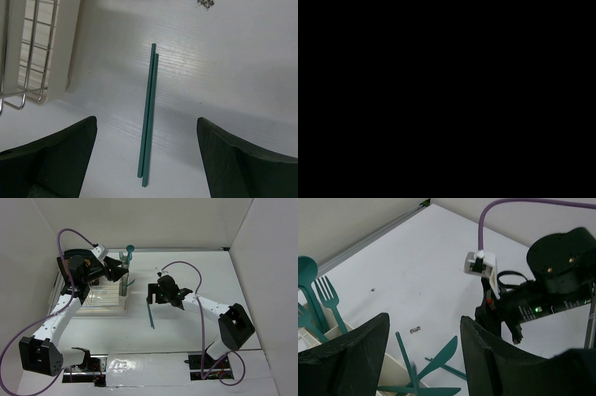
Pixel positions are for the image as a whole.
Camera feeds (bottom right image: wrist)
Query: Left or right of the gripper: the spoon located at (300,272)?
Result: Left.
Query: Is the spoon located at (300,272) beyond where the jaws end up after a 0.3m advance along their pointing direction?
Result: No.
